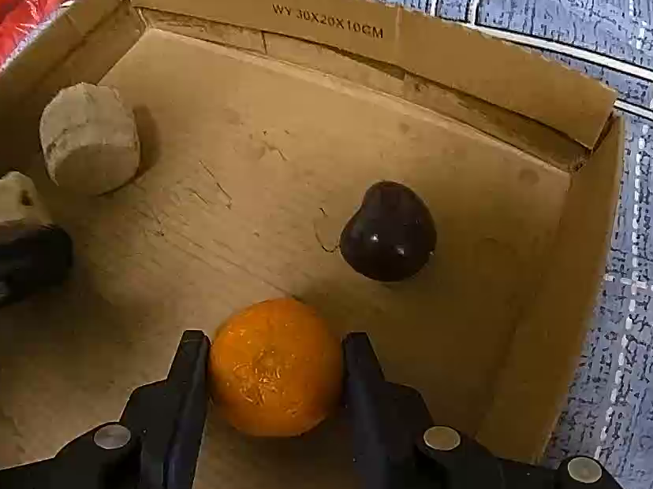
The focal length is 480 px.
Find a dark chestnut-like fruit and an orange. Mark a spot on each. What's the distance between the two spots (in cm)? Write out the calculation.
Dark chestnut-like fruit: at (389, 235), depth ≈ 12.2 cm
Orange: at (275, 366), depth ≈ 10.3 cm
Difference across the image ≈ 4.1 cm
Depth difference = 12.2 - 10.3 = 1.9 cm
Straight-line distance = √(difference across the image² + depth difference²) = √(4.1² + 1.9²) = 4.5 cm
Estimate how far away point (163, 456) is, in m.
0.07
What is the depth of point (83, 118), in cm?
14.5
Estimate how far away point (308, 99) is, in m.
0.17
